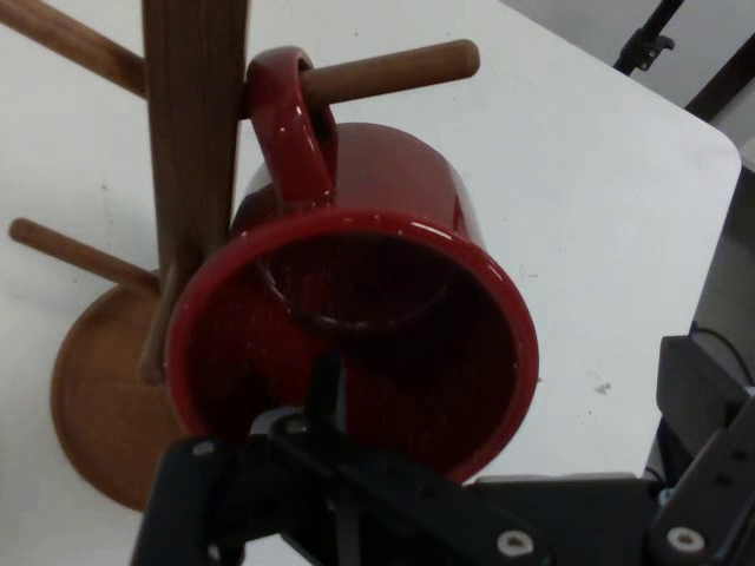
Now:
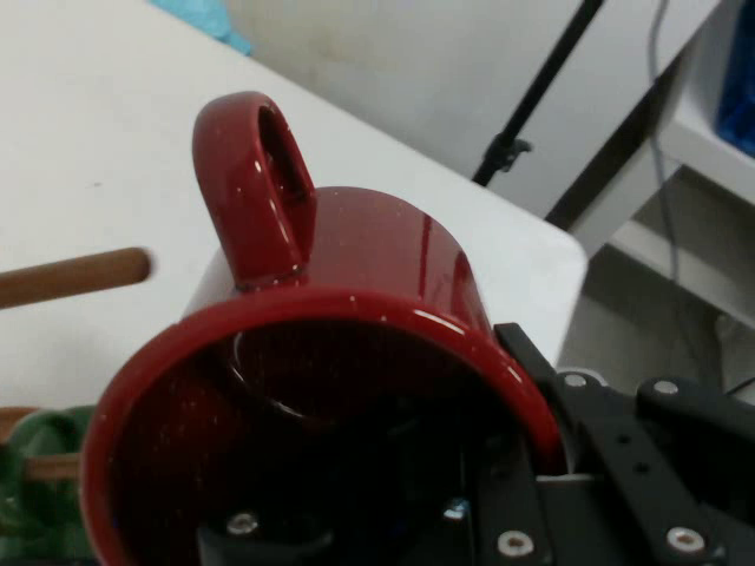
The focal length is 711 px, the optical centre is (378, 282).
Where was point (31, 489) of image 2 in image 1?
hidden
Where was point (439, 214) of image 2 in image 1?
[588, 105]
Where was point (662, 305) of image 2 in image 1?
out of view
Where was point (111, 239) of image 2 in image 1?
hidden
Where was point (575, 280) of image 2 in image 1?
[729, 179]
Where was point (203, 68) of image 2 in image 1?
out of view
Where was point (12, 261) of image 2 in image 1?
hidden
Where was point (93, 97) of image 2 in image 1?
out of view
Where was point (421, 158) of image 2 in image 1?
[570, 46]
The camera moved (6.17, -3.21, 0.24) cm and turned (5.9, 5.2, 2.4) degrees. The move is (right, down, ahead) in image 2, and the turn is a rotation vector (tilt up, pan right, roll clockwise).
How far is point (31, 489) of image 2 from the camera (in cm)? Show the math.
Same point in image 1: hidden, so can't triangulate
Depth ~ 29.0 cm
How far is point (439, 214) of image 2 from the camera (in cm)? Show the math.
Same point in image 1: (588, 105)
Lens distortion: small
Without the rotation = (588, 105) rotated by (-5.9, -5.2, -2.4) degrees = (510, 177)
Parallax in x = 510 - 439 = 71 px
Pixels from centre = 510 - 378 = 132 px
Depth = (focal length * move right - pixels from centre * move ahead) / parallax = (711 * 6.17 - 132 * 0.24) / 71 = (4386.87 - 31.68) / 71 = 4355.19 / 71 = 61.3 cm
